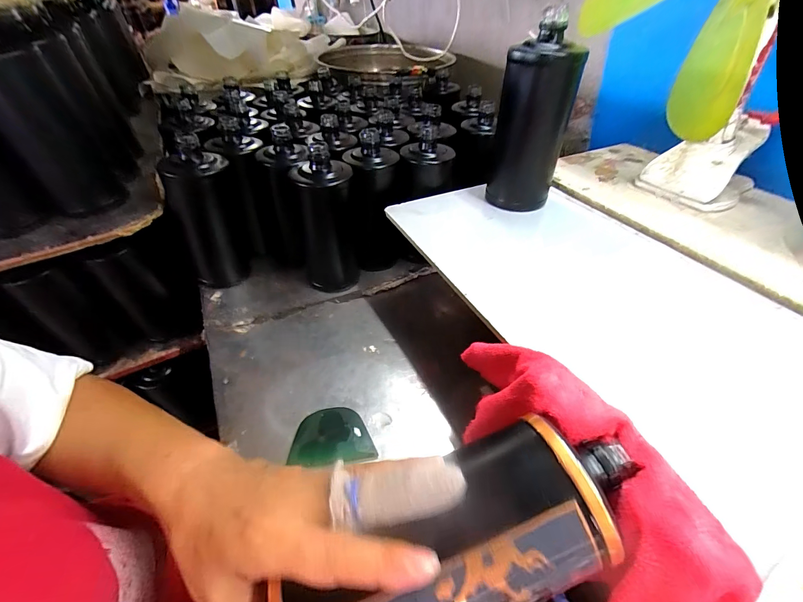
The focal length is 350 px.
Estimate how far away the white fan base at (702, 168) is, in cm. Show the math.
Endpoints: (658, 155), (750, 189)
True span: about 12.4 cm
Span in pixels = sqrt((750 - 658)^2 + (189 - 155)^2) = 98 px
Distance from the camera = focal length * true span / span in pixels = 350 * 12.4 / 98 = 44.3 cm
